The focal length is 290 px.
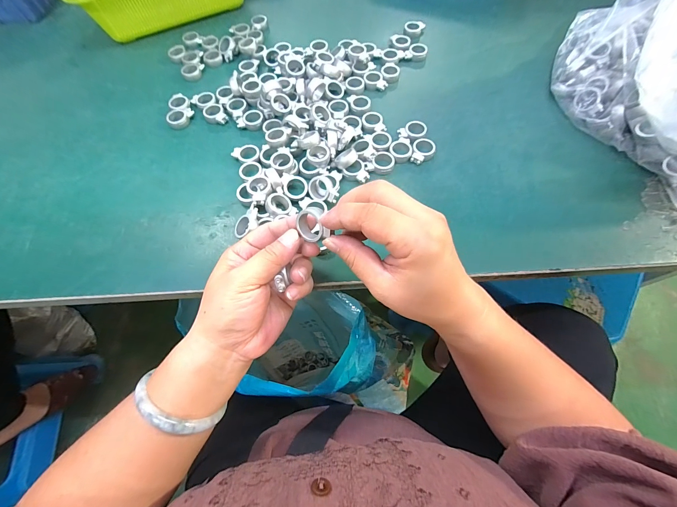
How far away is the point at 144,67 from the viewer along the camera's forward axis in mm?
421

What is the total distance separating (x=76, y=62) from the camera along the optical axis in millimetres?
434

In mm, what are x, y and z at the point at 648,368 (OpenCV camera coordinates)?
(924, 343, 858)

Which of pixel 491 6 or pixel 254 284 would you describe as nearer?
pixel 254 284

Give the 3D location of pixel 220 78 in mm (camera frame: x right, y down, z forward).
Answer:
(-171, -255, 416)

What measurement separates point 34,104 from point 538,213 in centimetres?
65.6

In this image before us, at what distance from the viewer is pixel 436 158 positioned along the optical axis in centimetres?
33.1

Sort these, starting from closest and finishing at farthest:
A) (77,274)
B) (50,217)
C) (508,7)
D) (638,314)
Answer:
(77,274)
(50,217)
(508,7)
(638,314)

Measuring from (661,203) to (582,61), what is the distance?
0.613 ft

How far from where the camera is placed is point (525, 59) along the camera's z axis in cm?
39.8

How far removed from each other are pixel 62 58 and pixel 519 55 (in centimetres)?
67.6

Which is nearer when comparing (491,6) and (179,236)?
(179,236)

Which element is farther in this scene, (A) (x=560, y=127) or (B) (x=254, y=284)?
(A) (x=560, y=127)

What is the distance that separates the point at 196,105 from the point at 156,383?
34.0cm

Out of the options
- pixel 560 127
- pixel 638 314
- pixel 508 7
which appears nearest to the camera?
pixel 560 127

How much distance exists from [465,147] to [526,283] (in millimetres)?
317

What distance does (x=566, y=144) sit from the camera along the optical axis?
33.1 centimetres

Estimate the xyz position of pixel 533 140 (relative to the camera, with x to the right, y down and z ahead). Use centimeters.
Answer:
(22.9, -13.3, 33.8)

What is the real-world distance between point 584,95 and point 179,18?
23.23 inches

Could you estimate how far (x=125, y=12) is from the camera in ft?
1.362

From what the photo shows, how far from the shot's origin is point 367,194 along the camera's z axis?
0.189 meters

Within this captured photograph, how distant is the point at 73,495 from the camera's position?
193 mm

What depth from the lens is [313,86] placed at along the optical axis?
0.352m
